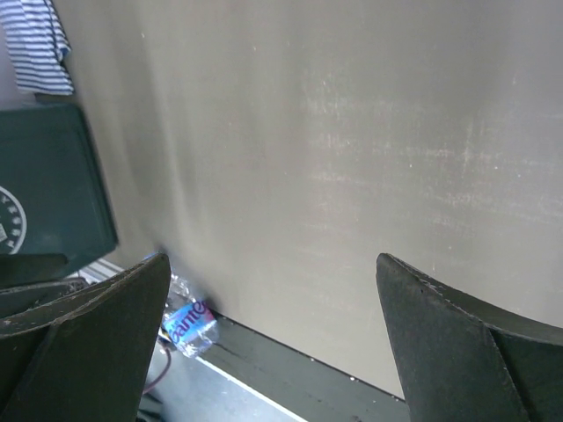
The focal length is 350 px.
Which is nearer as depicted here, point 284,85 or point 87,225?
point 284,85

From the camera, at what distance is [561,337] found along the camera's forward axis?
0.067m

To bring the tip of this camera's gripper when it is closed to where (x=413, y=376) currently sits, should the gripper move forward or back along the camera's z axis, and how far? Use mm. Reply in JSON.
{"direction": "back", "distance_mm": 40}

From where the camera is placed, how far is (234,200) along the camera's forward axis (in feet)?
1.320

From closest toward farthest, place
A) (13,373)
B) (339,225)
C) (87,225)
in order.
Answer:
1. (13,373)
2. (339,225)
3. (87,225)

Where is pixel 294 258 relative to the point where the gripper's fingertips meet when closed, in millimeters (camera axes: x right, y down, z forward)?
(18, 28, 231)

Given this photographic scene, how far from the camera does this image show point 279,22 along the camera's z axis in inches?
11.35

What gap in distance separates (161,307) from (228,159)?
0.265 m

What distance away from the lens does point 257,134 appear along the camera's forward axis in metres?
0.347

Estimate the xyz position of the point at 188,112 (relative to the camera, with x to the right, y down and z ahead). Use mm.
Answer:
(-106, -116, 392)

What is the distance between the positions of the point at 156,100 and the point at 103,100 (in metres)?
0.122

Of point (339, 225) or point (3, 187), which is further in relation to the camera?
point (3, 187)

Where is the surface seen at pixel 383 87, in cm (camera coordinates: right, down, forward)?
(7.7, -9.6, 25.9)

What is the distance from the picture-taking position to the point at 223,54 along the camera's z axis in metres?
0.334

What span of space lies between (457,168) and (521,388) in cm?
21.7

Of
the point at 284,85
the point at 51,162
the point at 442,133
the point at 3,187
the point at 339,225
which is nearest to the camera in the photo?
the point at 442,133

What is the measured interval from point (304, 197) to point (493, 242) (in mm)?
164

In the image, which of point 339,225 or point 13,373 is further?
point 339,225

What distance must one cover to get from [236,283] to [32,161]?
33.2 cm

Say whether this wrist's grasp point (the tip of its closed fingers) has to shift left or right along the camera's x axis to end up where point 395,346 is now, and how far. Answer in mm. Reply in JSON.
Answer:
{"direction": "right", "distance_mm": 45}

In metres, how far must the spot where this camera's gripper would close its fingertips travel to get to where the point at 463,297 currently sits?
0.076

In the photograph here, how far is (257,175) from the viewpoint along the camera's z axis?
1.203 feet

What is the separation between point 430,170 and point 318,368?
0.284 meters

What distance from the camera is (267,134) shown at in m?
0.339

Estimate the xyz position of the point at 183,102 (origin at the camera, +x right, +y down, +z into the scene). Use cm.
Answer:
(-11.2, -12.7, 39.1)

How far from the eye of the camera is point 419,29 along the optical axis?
0.761ft

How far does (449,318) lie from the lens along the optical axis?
0.086 metres
